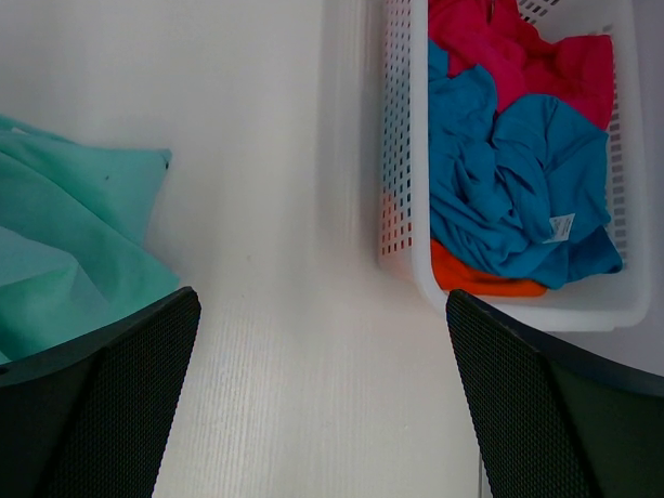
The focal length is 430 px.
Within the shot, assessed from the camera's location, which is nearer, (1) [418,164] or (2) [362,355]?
(1) [418,164]

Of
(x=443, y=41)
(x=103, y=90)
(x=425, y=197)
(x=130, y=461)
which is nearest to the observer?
(x=130, y=461)

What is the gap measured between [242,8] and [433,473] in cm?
42.8

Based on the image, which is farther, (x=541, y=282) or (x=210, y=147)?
(x=541, y=282)

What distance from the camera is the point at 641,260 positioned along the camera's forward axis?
1.254ft

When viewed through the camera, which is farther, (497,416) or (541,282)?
(541,282)

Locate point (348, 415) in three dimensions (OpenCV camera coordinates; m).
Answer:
(0.013, 0.134, 0.342)

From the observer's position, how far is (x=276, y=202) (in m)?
0.336

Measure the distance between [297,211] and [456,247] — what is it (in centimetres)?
12.6

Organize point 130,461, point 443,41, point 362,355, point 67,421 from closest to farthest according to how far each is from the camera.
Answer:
point 67,421
point 130,461
point 362,355
point 443,41

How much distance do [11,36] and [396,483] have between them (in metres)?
0.434

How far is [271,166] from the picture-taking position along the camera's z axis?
1.106ft

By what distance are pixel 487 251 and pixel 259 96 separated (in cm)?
21.5

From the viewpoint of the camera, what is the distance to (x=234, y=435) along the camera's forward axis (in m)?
0.303

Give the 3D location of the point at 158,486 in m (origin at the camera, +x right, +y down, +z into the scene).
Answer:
(-0.115, 0.158, 0.279)

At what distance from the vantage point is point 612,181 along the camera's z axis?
0.405 m

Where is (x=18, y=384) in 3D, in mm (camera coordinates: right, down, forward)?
(-49, 21, 66)

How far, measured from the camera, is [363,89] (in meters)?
0.383

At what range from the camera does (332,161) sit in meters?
0.361

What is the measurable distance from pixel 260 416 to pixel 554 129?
1.145ft

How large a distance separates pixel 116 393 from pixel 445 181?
26.1 centimetres

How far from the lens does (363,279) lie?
0.361 meters

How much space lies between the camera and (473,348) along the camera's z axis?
0.123 m
